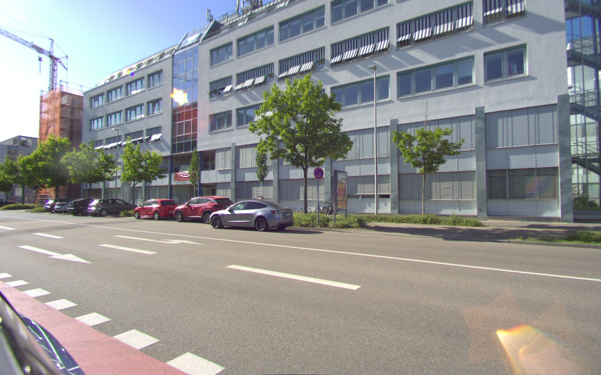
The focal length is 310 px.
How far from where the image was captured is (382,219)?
1886 cm

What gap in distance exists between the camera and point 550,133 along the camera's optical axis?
694 inches

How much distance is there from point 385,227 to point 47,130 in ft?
215

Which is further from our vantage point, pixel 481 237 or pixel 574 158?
pixel 574 158

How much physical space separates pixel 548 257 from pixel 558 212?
1266 centimetres

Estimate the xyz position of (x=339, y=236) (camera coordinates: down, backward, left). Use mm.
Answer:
(2037, -13180, -1843)

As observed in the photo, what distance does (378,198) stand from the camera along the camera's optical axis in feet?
76.3

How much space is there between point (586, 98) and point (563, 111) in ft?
16.5

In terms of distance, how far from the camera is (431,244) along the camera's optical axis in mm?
10263

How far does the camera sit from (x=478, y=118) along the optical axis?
1959 cm

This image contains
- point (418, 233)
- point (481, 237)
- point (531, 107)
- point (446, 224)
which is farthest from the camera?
point (531, 107)

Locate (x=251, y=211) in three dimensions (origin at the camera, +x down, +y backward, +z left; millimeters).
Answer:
(1165, -14980, 2138)

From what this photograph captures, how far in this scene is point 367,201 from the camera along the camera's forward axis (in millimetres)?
23815

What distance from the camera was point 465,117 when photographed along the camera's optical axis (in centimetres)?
2009

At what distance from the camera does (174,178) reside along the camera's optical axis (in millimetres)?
37096

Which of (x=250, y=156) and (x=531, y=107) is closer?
(x=531, y=107)

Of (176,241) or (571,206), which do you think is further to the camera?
(571,206)

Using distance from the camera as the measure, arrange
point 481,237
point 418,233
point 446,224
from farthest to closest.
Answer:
point 446,224
point 418,233
point 481,237

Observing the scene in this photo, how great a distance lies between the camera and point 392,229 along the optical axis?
14932mm

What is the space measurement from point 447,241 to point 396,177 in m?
11.5

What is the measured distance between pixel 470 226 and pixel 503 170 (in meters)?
5.77

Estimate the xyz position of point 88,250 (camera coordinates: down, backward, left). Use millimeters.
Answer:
(1826, -9202, 6111)

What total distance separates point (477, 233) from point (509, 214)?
736 centimetres
